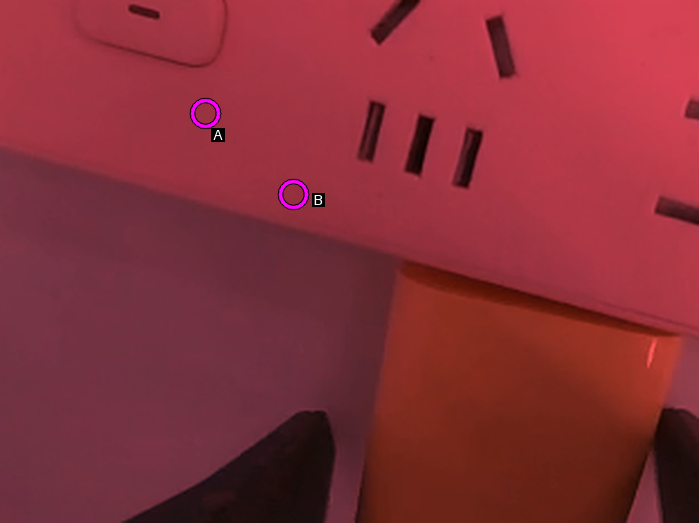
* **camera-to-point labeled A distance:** 4.7 inches
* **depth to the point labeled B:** 4.8 inches
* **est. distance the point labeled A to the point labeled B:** 0.6 inches
